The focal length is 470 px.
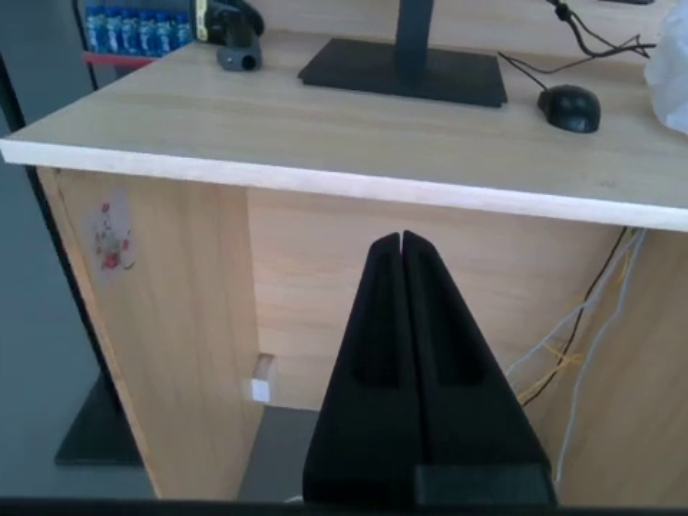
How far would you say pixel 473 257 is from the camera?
90.7 cm

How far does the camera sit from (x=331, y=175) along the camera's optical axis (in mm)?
376

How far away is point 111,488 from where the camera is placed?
1.008 metres

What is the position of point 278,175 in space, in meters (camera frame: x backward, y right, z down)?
(-0.380, -0.053, -0.066)

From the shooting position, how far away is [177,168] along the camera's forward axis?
1.247 ft

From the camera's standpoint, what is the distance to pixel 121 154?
377mm

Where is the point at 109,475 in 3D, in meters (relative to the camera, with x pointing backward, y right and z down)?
(-1.021, -0.510, 0.473)

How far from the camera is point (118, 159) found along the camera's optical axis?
1.245 ft

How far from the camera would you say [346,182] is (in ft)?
1.237

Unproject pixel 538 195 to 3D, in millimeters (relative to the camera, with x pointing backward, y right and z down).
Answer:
(-368, 155, -50)

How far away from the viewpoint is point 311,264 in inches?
38.04

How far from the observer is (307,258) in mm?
958
